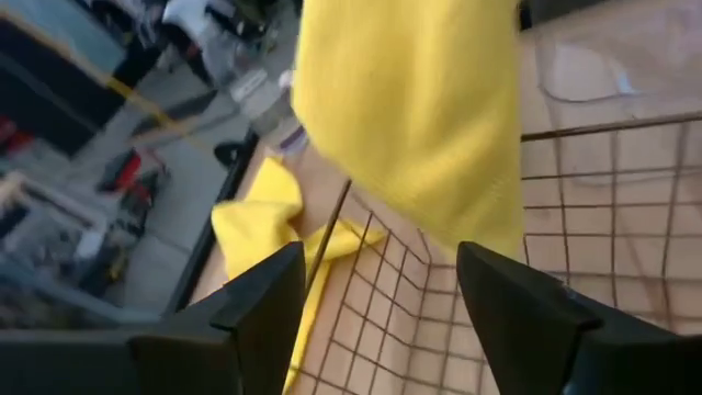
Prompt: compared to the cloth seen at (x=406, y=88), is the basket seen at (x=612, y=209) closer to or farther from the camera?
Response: farther

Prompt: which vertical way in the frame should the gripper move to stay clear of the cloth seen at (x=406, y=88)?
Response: down

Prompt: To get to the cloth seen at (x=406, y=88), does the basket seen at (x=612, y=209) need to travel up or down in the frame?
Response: up

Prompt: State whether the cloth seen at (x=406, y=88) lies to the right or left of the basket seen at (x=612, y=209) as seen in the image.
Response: left

